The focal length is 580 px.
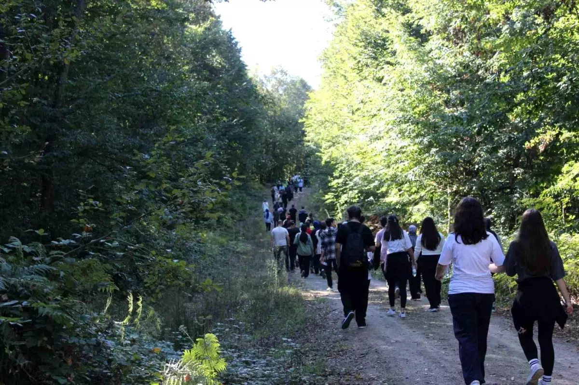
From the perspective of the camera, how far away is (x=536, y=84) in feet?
35.8

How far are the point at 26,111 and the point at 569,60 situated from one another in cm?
1020

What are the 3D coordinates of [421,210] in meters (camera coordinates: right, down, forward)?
(4.72, 0.65, 20.77)

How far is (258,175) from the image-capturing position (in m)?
59.4

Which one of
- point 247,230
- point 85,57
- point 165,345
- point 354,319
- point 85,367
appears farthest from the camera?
point 247,230

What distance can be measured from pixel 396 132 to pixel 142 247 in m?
13.8

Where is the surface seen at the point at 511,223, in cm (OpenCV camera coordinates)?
(673, 95, 1766)

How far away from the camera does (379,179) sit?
2294cm

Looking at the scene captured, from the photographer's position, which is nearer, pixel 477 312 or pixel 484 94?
pixel 477 312

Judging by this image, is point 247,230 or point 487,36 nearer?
point 487,36

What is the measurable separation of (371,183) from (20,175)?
1637 centimetres

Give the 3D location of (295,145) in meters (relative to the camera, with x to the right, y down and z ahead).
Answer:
(0.69, -5.42, 66.81)

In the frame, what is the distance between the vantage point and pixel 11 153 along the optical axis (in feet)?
32.3

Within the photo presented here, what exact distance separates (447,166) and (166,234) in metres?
12.5

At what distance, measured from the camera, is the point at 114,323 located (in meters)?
5.62

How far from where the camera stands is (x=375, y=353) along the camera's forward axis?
27.0ft

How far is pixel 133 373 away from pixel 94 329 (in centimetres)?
67

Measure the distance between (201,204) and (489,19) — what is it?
12.1 m

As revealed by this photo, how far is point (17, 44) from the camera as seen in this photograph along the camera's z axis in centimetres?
745

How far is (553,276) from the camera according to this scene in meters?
5.89

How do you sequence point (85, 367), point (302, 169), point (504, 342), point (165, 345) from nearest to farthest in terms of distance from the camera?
point (85, 367)
point (165, 345)
point (504, 342)
point (302, 169)

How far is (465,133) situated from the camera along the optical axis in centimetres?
1295

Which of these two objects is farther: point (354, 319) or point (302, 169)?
point (302, 169)
